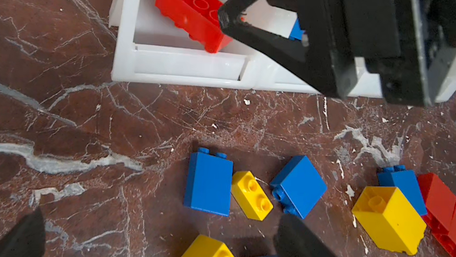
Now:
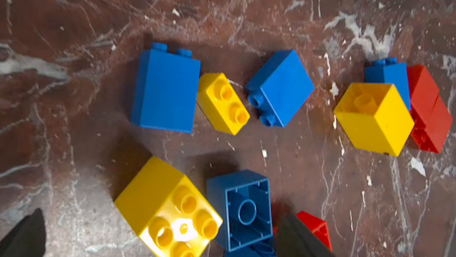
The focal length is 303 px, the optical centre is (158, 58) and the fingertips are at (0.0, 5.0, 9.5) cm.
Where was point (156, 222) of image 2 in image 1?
out of view
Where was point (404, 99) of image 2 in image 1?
[413, 202]
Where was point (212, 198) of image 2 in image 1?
out of view
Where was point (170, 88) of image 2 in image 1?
[211, 181]
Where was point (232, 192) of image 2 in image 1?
out of view
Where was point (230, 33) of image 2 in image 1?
[255, 141]
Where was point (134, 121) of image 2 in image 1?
[186, 205]
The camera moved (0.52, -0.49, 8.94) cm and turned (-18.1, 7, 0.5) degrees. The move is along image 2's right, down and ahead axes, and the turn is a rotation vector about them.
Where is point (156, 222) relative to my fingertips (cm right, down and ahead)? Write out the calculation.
Match in image 1: out of view, so can't triangulate
Depth: about 13.2 cm
Right of the camera: about -0.1 cm
Down from the camera: about 6.6 cm
Offset = (right, down, depth) - fingertips = (-0.1, 6.6, 13.2) - (0.0, 5.0, 9.5) = (-0.1, 1.6, 3.7) cm
Between the fingers? no
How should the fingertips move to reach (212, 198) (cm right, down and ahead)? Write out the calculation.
Match in image 1: out of view, so can't triangulate
Depth: about 17.6 cm
Right of the camera: about 3.1 cm
Down from the camera: about 7.6 cm
Offset = (right, down, depth) - fingertips = (3.1, 7.6, 17.6) - (0.0, 5.0, 9.5) = (3.1, 2.6, 8.1) cm
Between the fingers? no
